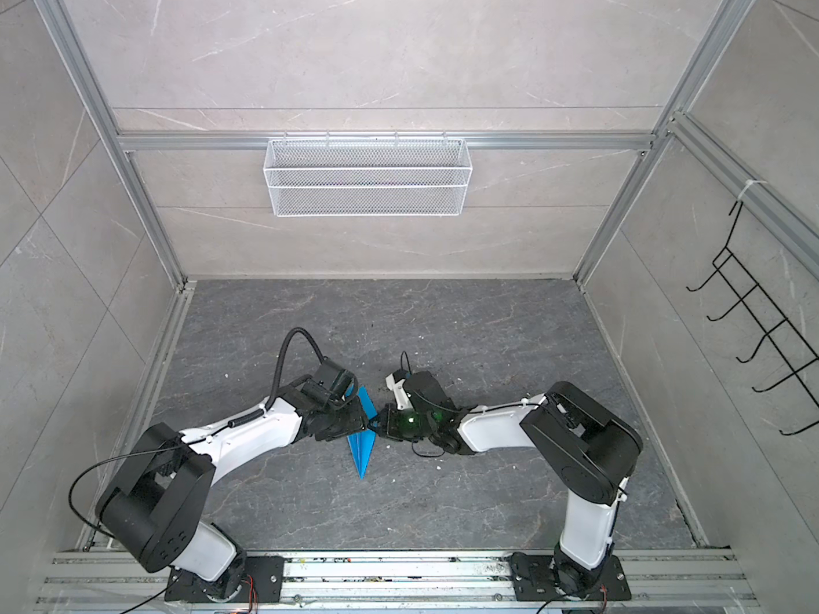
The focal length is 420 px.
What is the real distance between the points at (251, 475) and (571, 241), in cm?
102.8
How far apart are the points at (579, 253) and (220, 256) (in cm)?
104.1
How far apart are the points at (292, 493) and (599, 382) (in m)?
0.758
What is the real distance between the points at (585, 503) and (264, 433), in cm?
43.1
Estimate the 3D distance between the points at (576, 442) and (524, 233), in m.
0.779
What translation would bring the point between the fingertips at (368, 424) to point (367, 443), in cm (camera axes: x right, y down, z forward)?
-0.3, 3.3, -2.6
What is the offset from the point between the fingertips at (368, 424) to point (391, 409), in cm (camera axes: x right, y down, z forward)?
4.5, -5.3, -8.4
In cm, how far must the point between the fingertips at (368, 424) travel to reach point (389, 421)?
11.1
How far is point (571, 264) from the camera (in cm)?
125.9
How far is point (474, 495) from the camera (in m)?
0.846
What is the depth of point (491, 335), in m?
1.106
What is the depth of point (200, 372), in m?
1.037
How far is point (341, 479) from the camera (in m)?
0.864
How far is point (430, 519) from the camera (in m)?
0.818
